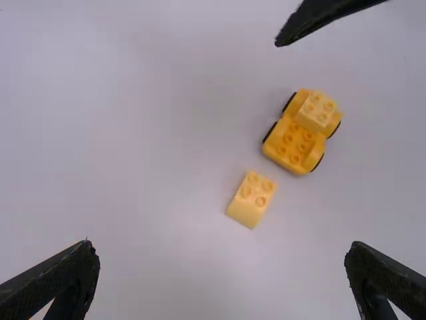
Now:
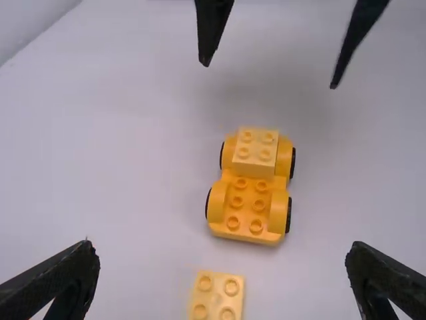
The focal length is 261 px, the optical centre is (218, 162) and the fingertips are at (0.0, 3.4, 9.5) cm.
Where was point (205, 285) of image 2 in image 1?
[252, 180]
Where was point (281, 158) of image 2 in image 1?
[331, 123]
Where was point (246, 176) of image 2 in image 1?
[301, 125]
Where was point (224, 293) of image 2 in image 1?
[263, 188]
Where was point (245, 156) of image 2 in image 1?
[309, 112]
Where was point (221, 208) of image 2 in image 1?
[279, 139]
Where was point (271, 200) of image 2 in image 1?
[313, 148]
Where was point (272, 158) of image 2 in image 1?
[326, 121]
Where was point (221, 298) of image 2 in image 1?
[260, 190]
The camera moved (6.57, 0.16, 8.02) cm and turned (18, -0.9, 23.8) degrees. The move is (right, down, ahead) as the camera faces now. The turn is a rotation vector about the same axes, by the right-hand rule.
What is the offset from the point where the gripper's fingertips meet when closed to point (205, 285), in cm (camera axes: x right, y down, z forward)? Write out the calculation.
Same point in image 1: (252, 180)
Lens distortion: small
Without the rotation = (252, 180) rotated by (-18, 0.9, -23.8) degrees = (281, 247)
Disparity in x = 281 - 205 = 76 px
Pixels from centre = 281 - 218 = 63 px
Depth = (focal length * move right - pixels from centre * move ahead) / disparity = (261 * 6.57 - 63 * 8.02) / 76 = (1714.77 - 505.26) / 76 = 1209.51 / 76 = 15.9 cm
Right of the camera = (x - centre x) * depth / focal length = (205 - 218) * 15.9 / 261 = -0.8 cm
Down from the camera = (y - centre y) * depth / focal length = (285 - 162) * 15.9 / 261 = 7.5 cm
Offset = (right, down, depth) - fingertips = (-0.8, 7.5, 15.9) - (0.0, 3.4, 9.5) = (-0.8, 4.1, 6.4) cm
Between the fingers? no
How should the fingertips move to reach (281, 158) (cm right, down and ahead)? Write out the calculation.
Same point in image 1: (331, 123)
Lens distortion: small
Without the rotation = (331, 123) rotated by (-18, 0.9, -23.8) degrees = (325, 161)
Disparity in x = 325 - 281 = 44 px
Pixels from centre = 325 - 218 = 107 px
Depth = (focal length * move right - pixels from centre * move ahead) / disparity = (261 * 6.57 - 107 * 8.02) / 44 = (1714.77 - 858.14) / 44 = 856.63 / 44 = 19.5 cm
Right of the camera = (x - centre x) * depth / focal length = (281 - 218) * 19.5 / 261 = 4.7 cm
Down from the camera = (y - centre y) * depth / focal length = (158 - 162) * 19.5 / 261 = -0.3 cm
Offset = (right, down, depth) - fingertips = (4.7, -0.3, 19.5) - (0.0, 3.4, 9.5) = (4.7, -3.7, 10.0) cm
Between the fingers? no
